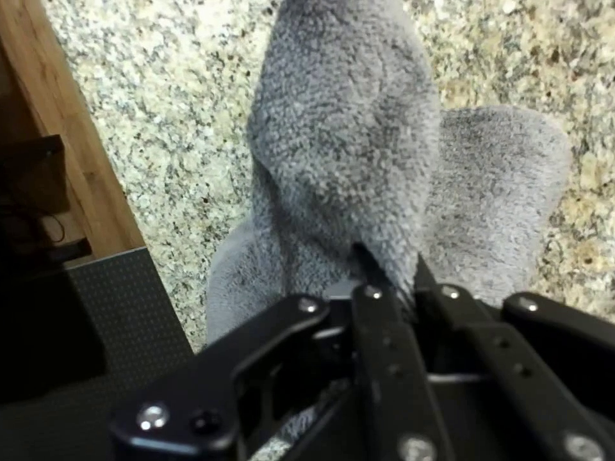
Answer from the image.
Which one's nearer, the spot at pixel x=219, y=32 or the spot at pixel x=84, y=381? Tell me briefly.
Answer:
The spot at pixel x=219, y=32, I think.
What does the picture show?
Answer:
A black robotic gripper is holding a grey cloth over a speckled stone surface.
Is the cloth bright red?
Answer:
No, the cloth is grey.
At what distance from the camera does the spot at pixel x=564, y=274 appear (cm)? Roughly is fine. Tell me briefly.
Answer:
42 cm from the camera.
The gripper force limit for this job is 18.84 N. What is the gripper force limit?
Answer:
The gripper force limit is 18.84 N.
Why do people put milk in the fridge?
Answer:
Keeping milk cold slows the growth of bacteria that spoil it.
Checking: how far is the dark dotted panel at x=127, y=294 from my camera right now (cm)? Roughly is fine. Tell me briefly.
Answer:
Somewhere near 155 cm.
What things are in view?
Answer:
Gripper, cloth, speckled surface, wood, dark panel
